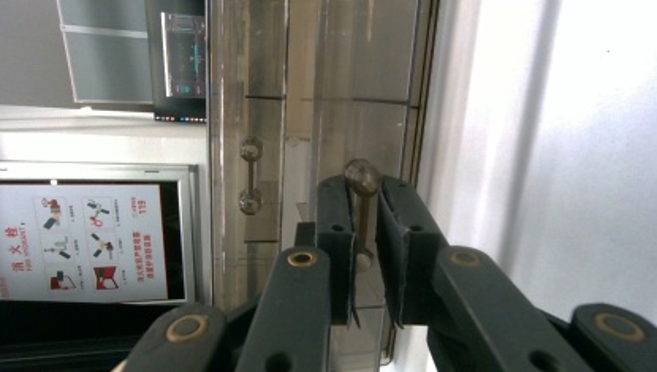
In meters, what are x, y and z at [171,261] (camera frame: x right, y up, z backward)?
(-0.649, -0.315, -1.414)

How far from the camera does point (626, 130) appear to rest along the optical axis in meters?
0.08

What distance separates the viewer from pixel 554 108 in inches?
4.00

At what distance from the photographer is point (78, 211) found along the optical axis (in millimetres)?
1286

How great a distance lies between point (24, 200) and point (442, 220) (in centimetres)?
159.0

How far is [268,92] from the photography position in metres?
0.15

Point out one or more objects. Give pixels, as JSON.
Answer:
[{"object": "slim metal handle", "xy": [360, 203]}]

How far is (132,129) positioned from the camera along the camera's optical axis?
4.701 feet

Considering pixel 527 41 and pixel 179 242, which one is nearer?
pixel 527 41

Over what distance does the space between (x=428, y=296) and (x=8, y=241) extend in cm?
170.7

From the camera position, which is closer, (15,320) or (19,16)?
(15,320)

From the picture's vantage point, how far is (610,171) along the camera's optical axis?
0.09 m

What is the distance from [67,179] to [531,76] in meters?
1.55

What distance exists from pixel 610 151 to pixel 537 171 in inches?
0.90

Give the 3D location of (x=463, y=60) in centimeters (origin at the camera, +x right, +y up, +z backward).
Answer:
(5.7, 5.3, -14.5)

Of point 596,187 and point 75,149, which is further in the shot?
point 75,149

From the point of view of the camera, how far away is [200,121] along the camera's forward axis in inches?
66.32

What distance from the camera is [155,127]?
4.934 feet
